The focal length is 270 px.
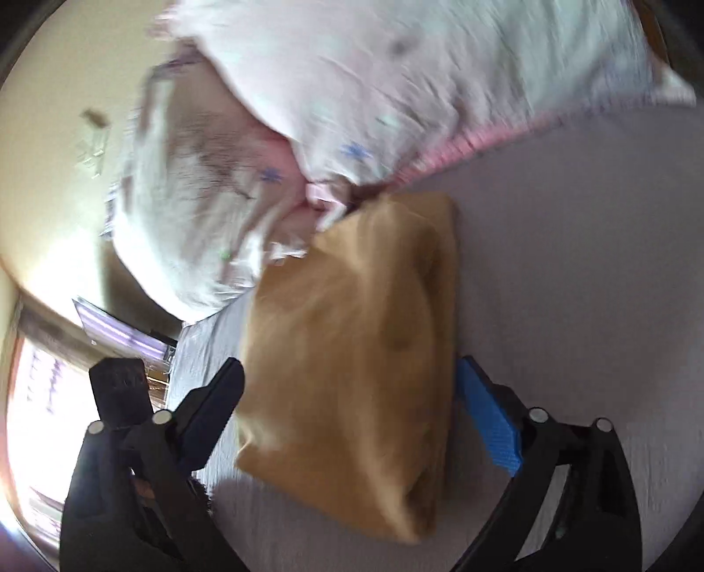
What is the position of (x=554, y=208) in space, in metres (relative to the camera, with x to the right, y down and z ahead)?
(0.134, -0.053, 0.135)

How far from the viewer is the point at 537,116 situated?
15.2cm

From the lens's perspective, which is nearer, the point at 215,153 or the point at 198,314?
the point at 215,153

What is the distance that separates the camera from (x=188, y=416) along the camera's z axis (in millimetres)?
68

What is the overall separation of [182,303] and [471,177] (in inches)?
20.82

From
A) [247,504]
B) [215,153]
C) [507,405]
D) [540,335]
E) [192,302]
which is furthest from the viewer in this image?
[192,302]

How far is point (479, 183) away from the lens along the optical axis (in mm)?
192

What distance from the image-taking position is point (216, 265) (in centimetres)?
37.4

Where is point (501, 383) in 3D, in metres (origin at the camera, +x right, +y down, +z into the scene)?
(0.078, 0.049, 0.119)

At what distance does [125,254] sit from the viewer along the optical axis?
43.5 cm

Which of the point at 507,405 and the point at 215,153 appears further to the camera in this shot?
the point at 215,153

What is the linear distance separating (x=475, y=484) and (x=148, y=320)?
1.194 meters

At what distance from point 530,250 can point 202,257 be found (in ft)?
1.325

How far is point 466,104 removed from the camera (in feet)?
0.528

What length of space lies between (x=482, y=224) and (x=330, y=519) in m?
0.237

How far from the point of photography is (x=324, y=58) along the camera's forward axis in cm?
15.3

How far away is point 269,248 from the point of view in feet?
1.112

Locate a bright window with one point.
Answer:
(40, 396)
